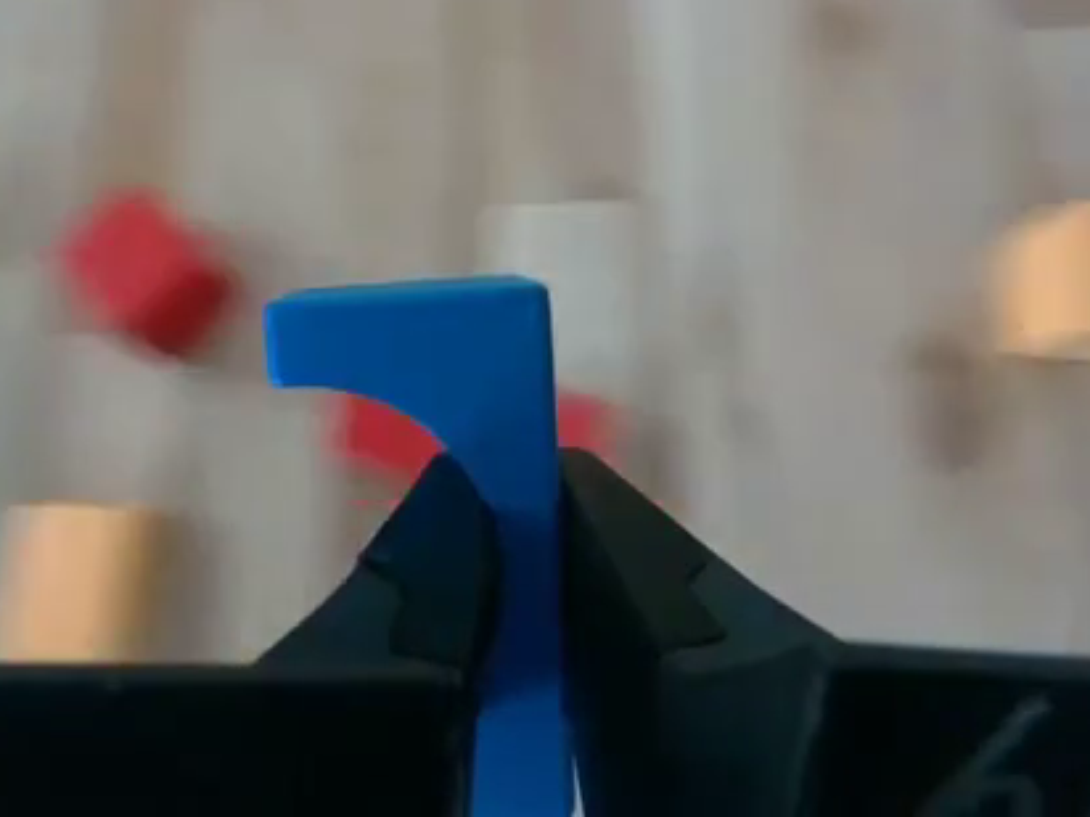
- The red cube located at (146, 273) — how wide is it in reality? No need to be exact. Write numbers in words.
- four centimetres
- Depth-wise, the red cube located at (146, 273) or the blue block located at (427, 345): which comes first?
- the blue block
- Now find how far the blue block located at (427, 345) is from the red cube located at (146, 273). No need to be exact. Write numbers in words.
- fourteen centimetres
